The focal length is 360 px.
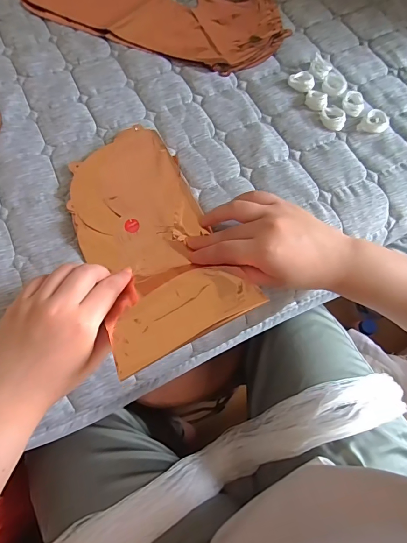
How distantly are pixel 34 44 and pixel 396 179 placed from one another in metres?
0.508

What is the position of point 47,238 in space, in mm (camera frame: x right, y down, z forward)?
(-164, -35, 377)

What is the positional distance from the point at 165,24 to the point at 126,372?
1.563 feet

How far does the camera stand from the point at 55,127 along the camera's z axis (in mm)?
431

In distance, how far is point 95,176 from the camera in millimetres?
396

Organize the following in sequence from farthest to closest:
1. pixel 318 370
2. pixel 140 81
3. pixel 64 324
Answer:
pixel 318 370
pixel 140 81
pixel 64 324

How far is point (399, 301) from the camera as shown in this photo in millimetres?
334

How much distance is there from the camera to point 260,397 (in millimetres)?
566

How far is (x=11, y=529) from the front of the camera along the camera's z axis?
0.797m

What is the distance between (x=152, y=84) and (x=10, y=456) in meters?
0.428

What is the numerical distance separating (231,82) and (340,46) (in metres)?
0.168

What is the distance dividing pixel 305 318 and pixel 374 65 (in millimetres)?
372

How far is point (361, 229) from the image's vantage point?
394 mm

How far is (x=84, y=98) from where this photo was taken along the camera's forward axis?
0.448 meters

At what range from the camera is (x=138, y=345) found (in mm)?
303

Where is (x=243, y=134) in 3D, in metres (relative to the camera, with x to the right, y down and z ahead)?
(0.049, -0.167, 0.424)

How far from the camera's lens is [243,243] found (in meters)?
0.322

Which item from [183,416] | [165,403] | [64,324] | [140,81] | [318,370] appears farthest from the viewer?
[183,416]

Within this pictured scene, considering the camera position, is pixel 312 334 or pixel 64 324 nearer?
pixel 64 324

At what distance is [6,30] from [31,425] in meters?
0.523

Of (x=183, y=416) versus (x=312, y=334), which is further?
(x=183, y=416)

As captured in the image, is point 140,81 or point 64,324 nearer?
point 64,324

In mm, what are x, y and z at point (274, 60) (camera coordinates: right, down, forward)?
(96, -285, 465)
